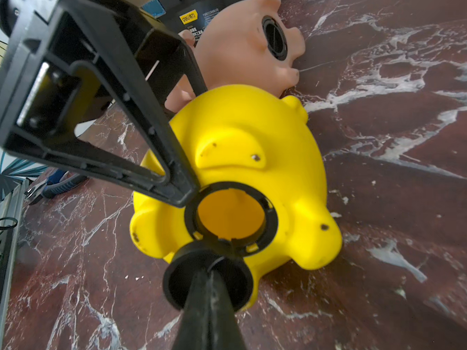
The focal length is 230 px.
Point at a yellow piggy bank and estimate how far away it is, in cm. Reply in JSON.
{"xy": [245, 137], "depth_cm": 8.8}
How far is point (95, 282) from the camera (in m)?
0.246
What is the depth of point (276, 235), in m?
0.110
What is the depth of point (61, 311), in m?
0.247
